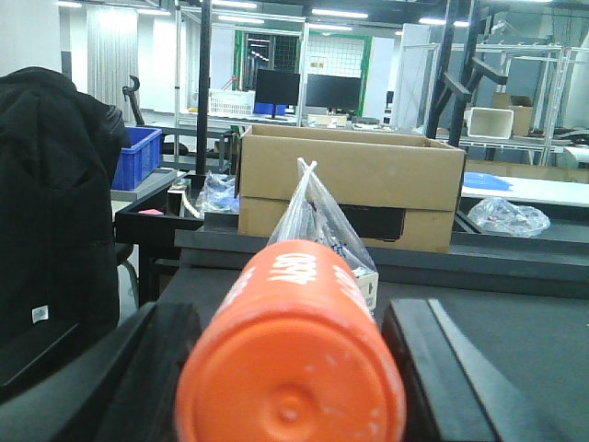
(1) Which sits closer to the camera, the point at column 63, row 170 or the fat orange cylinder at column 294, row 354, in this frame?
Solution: the fat orange cylinder at column 294, row 354
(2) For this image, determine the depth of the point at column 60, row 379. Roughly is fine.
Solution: 7 centimeters
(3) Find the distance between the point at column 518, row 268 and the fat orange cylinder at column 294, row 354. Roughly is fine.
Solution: 99 centimeters
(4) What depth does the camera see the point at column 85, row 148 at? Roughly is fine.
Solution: 96 centimeters
